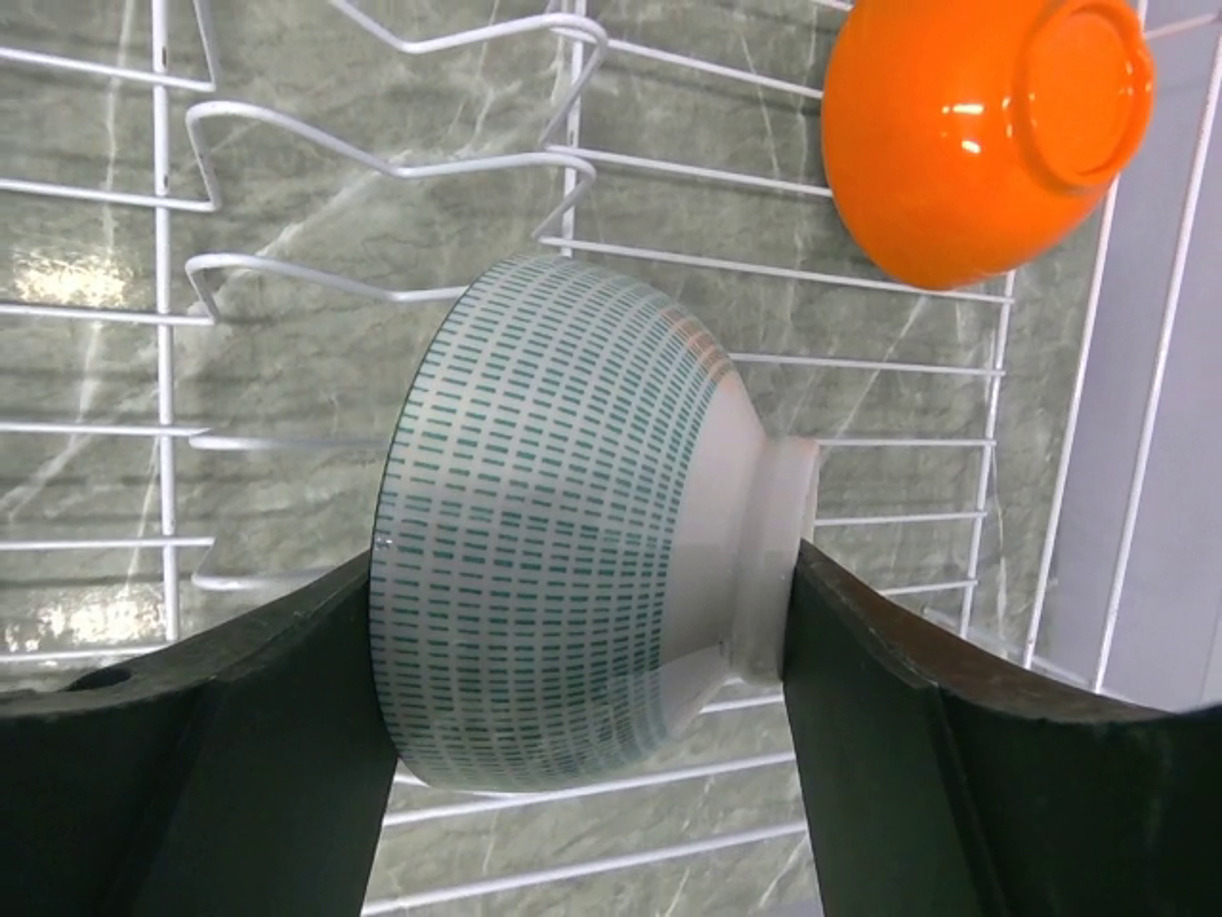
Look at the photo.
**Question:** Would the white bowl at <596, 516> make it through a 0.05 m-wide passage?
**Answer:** no

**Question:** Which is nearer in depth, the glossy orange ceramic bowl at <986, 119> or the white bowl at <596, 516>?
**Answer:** white bowl

